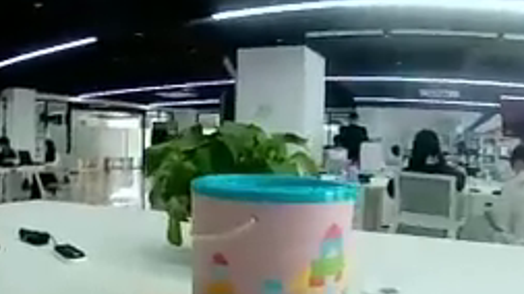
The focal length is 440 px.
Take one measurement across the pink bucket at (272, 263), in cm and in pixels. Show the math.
Physical size ≈ 17.4 cm
Edge pixels: (192, 250), (344, 270)
Size in pixels = sqrt((344 - 192)^2 + (270 - 250)^2) = 153 px
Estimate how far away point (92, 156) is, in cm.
547.7
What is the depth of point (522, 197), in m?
2.269
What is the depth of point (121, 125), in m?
5.549
